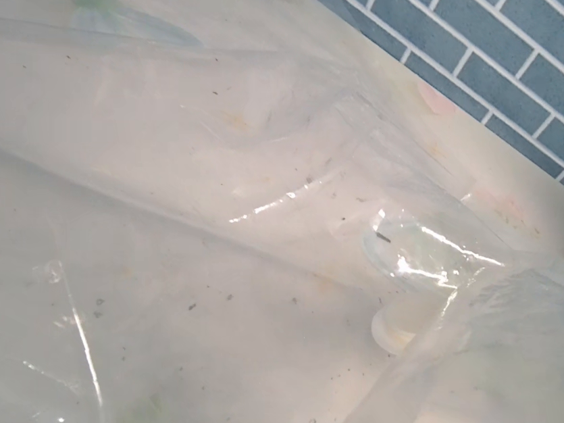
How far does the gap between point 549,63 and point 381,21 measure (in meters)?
0.197

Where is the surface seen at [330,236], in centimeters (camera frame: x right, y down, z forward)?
(3.4, 1.7, 31.1)

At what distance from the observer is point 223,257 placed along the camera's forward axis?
27.5 cm

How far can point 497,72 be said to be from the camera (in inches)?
19.75

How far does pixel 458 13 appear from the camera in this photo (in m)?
0.493

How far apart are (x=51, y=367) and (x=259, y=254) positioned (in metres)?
0.112

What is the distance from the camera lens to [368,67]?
480 millimetres

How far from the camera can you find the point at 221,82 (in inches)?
14.80

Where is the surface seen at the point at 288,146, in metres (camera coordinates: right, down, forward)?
(0.008, -0.043, 0.354)

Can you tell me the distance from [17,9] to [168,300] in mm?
212

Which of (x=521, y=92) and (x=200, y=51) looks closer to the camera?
(x=200, y=51)

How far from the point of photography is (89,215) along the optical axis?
10.51 inches

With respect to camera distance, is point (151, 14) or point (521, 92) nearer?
point (151, 14)

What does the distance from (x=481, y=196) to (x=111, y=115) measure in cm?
30.2

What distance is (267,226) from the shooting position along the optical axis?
29.9 centimetres

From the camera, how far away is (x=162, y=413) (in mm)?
212

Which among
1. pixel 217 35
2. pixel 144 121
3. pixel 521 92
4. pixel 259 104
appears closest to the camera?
pixel 144 121

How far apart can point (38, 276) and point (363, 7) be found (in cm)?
43.7

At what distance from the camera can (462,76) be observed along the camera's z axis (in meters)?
0.524

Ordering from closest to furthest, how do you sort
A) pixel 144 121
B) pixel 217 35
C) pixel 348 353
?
pixel 348 353 < pixel 144 121 < pixel 217 35

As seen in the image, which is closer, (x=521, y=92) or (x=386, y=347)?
(x=386, y=347)

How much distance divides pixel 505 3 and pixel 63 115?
16.47 inches

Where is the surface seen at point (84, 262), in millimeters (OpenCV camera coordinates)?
(-90, 25, 249)
